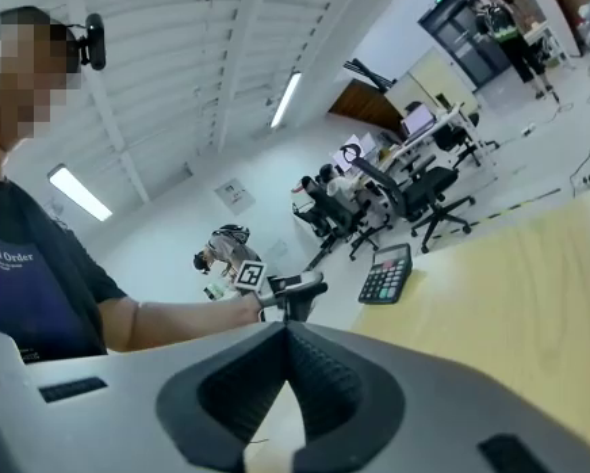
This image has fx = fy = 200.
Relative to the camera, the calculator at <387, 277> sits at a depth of 0.4 meters.
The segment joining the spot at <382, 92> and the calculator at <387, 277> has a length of 6.2 meters.
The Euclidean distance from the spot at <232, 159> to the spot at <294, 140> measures 1.5 meters.
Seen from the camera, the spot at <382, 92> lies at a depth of 4.7 meters.
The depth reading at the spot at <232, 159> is 3.5 meters.
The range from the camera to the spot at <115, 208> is 2.6 meters.
